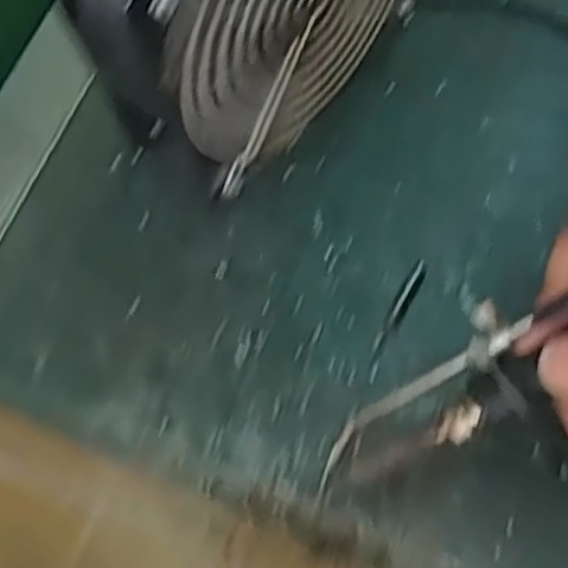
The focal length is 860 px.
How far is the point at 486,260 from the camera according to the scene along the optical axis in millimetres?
360

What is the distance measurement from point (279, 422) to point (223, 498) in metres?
0.036

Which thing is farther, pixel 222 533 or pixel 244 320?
pixel 244 320

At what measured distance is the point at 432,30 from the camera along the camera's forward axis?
0.391m

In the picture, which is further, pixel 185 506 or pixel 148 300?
pixel 148 300

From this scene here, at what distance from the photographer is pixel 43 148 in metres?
0.380

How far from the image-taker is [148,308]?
365 millimetres

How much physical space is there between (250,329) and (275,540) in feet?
0.279

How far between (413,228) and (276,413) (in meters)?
0.097

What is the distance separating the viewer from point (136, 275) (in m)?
0.370

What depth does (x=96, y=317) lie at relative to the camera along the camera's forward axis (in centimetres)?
36.6

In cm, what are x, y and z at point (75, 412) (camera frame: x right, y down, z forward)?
(-8.5, 5.2, 35.1)

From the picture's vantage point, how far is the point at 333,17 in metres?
0.338

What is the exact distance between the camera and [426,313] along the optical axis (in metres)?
0.355

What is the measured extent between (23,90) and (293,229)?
0.438 ft

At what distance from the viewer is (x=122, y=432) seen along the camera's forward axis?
1.136 feet

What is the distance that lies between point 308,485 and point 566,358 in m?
0.116

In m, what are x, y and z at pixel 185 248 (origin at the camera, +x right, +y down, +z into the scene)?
(-0.043, -0.016, 0.371)

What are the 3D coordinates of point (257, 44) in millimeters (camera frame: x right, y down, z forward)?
(-10, -87, 308)

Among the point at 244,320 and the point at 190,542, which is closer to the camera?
the point at 190,542

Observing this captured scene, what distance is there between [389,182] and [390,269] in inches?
1.64
